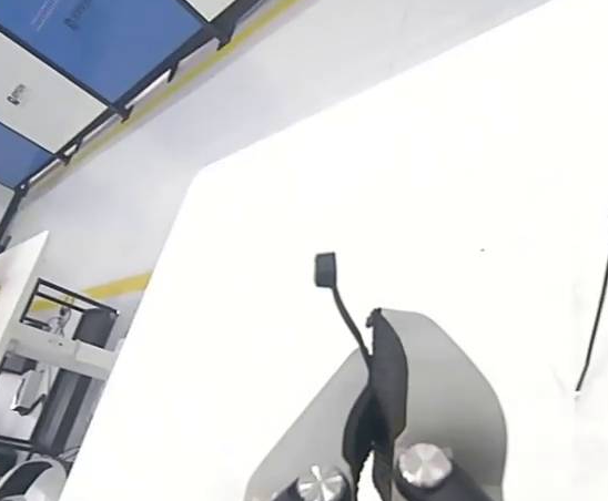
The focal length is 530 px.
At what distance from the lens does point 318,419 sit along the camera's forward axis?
0.298ft

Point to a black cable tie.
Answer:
[598,300]

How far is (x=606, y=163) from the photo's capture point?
305 mm

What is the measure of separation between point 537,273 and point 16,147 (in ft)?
17.415

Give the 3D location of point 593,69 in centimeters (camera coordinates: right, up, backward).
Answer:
(20.7, 12.4, -35.3)

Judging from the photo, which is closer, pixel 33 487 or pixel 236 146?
pixel 33 487

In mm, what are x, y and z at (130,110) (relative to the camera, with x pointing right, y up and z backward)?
(-1153, 933, -4061)

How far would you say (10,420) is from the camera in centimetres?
287.5

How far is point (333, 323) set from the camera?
0.425 m

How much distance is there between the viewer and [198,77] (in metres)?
3.282

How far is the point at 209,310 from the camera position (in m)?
0.595

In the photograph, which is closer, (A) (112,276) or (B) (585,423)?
(B) (585,423)

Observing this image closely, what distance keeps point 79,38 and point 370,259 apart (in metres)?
3.722

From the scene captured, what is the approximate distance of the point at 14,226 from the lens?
5.280m

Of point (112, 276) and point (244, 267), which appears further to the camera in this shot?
point (112, 276)

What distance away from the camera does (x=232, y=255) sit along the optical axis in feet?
2.023

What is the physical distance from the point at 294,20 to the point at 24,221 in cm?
355.8

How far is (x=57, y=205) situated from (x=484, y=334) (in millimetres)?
4606
